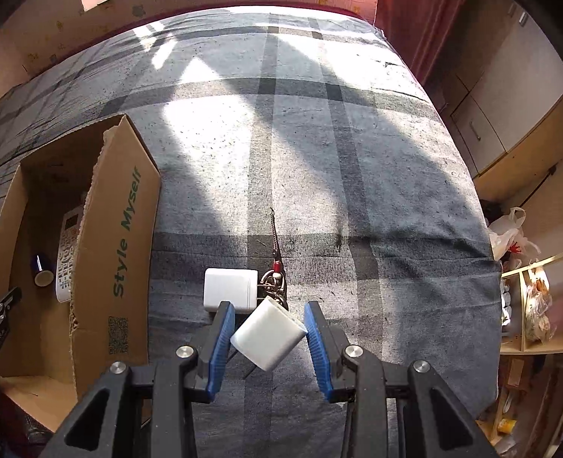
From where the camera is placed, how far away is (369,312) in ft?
0.709

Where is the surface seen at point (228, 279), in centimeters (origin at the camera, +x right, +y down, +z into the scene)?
(-4.8, 4.6, 20.5)

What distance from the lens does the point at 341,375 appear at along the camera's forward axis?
66 mm

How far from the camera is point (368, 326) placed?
0.212 m

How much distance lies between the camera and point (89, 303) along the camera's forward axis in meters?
0.115

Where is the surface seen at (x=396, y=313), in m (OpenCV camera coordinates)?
(0.125, 0.088, 0.216)

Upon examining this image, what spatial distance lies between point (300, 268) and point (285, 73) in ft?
1.166

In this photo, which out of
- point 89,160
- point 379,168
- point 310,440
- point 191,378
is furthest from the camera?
point 379,168

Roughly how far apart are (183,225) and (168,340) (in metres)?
0.127

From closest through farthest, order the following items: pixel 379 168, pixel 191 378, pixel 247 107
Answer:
1. pixel 191 378
2. pixel 379 168
3. pixel 247 107

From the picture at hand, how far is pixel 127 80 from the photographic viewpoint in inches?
13.82

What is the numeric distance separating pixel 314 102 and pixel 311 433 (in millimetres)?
444

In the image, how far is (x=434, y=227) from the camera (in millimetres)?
258

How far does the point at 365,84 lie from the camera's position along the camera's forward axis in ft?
1.213

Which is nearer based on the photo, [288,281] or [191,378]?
[191,378]

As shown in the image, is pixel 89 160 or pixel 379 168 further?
pixel 379 168

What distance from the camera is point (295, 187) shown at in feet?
0.885

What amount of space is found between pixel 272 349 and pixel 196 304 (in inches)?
5.58

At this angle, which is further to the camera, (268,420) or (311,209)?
(311,209)

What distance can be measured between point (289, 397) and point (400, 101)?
0.498 metres

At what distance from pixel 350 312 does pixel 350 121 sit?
0.276 metres

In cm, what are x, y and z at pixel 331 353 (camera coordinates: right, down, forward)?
(1.9, 4.5, 7.4)

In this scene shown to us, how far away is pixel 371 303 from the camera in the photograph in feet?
0.722
